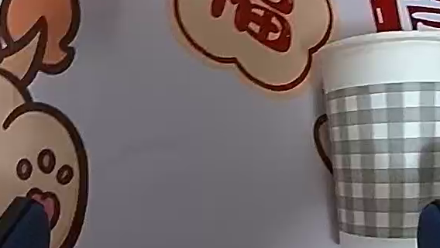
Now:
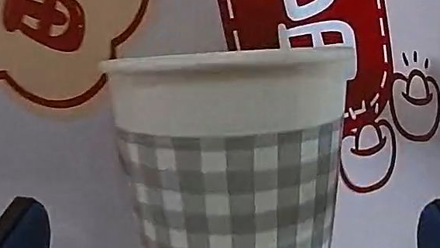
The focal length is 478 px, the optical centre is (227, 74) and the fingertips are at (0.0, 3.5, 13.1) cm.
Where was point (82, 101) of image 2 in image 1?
[290, 87]
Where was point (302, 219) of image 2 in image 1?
out of view
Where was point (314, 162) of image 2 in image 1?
out of view
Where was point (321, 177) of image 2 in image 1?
out of view
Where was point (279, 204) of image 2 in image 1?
out of view
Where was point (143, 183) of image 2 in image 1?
[356, 122]
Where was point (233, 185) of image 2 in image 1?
[423, 115]
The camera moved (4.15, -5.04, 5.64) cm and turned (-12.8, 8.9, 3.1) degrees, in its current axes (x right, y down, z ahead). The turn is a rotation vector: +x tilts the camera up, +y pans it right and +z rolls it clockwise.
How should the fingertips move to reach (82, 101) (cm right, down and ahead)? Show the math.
Same point in image 1: (290, 87)
Lens distortion: small
Corrected for the turn = (290, 87) rotated by (12.8, -8.9, -3.1) degrees = (213, -22)
Parallax in x = 213 - 82 = 131 px
Pixels from centre = 213 - 227 = -14 px
Depth = (focal length × move right - pixels from centre × move ahead) / parallax = (478 × 4.15 - (-14) × 5.64) / 131 = (1983.7 - (-78.96)) / 131 = 2062.66 / 131 = 15.7 cm
Right of the camera = (x - centre x) × depth / focal length = (82 - 227) × 15.7 / 478 = -4.8 cm
Down from the camera = (y - centre y) × depth / focal length = (101 - 74) × 15.7 / 478 = 0.9 cm
Offset = (right, down, depth) - fingertips = (-4.8, 0.9, 15.7) - (0.0, 3.5, 13.1) = (-4.8, -2.6, 2.6) cm
Would closing now pinch that exact spot? no
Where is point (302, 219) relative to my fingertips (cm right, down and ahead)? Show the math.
Same point in image 1: out of view, so can't triangulate
Depth ≈ 11.5 cm
Right of the camera = (x - centre x) × depth / focal length = (302 - 227) × 11.5 / 478 = 1.8 cm
Down from the camera = (y - centre y) × depth / focal length = (219 - 74) × 11.5 / 478 = 3.5 cm
Offset = (right, down, depth) - fingertips = (1.8, 3.5, 11.5) - (0.0, 3.5, 13.1) = (1.8, 0.0, -1.6) cm
Would closing now pinch that exact spot? yes
